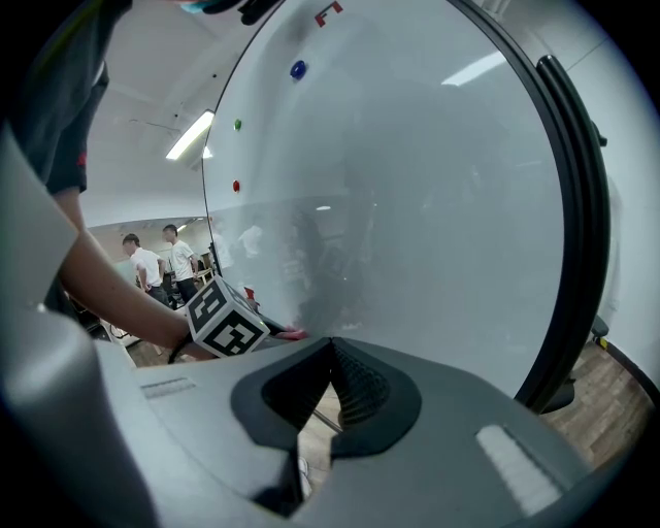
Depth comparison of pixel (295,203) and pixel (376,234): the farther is pixel (295,203).
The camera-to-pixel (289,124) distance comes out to 17.6 centimeters.
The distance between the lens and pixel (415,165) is 10.4 centimeters.
